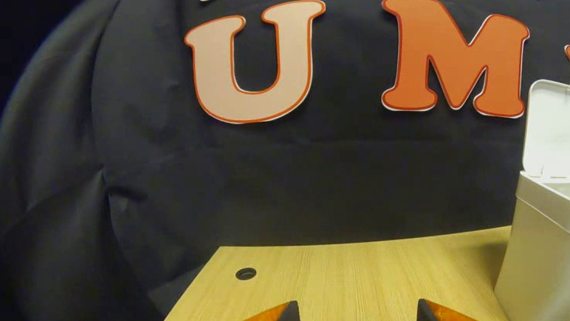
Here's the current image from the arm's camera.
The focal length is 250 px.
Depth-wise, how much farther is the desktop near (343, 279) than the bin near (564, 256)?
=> 26 centimetres
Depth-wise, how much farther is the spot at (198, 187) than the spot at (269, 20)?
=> 11 centimetres
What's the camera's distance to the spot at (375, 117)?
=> 38 centimetres
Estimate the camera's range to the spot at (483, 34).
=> 29 centimetres
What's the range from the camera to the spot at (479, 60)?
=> 30 centimetres
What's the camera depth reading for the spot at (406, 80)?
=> 35 centimetres
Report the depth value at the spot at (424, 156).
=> 38 centimetres
